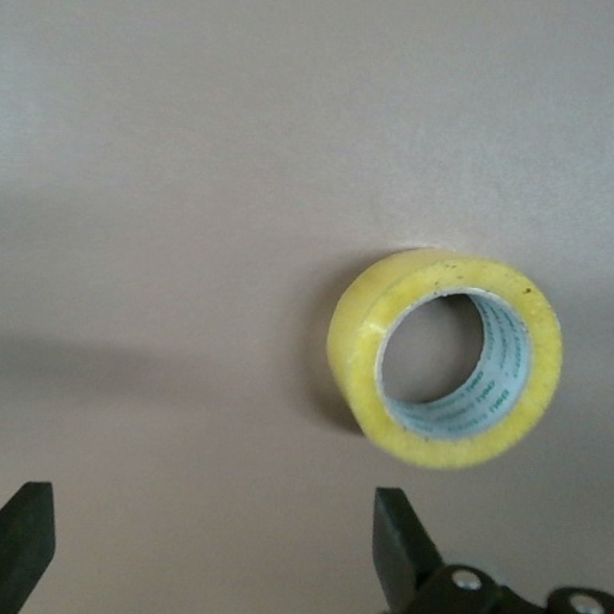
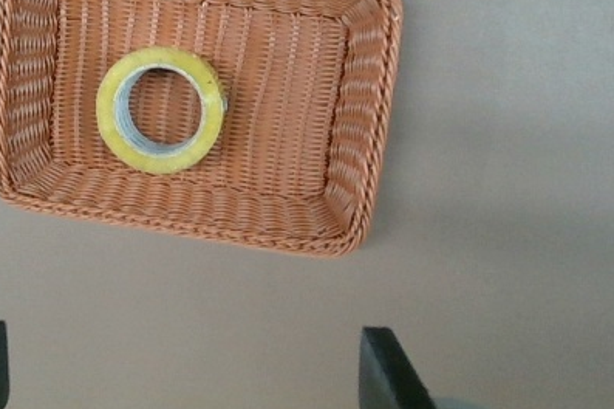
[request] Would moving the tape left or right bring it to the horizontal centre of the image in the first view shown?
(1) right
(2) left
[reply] (2) left
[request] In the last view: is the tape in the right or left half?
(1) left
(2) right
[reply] (1) left
